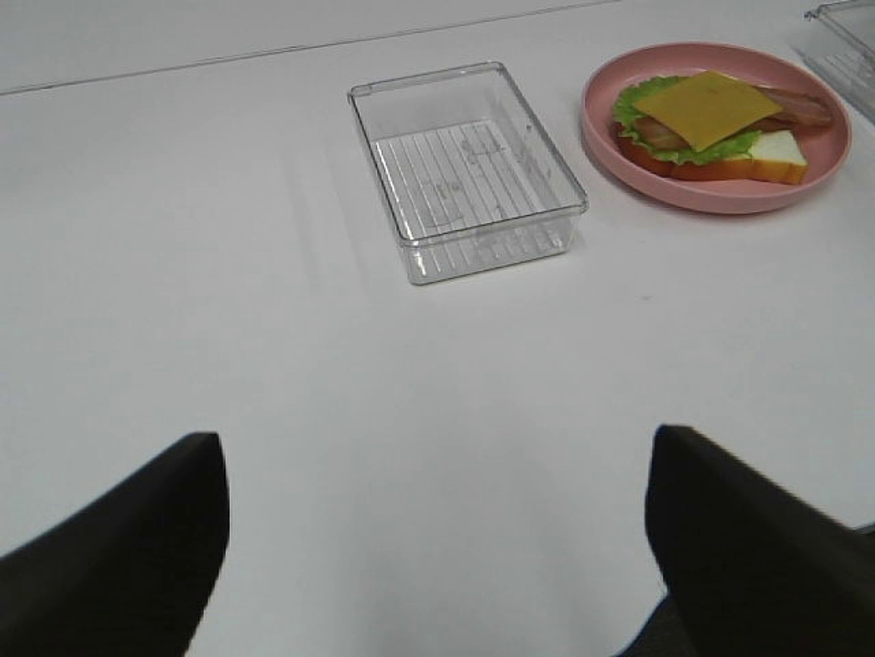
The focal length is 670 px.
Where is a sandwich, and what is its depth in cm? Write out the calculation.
Position in the image: (703, 126)
Endpoints: (615, 122), (810, 130)
Apparent size = sqrt((810 - 615)^2 + (130 - 122)^2) = 195 px
Physical size: about 15.5 cm
Distance from the camera = focal length * physical size / apparent size = 670 * 15.5 / 195 = 53.3 cm
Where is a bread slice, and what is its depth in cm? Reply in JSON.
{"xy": [773, 160], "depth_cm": 51.6}
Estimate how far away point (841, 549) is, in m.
0.08
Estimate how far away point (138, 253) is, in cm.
49.8
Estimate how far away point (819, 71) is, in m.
0.63
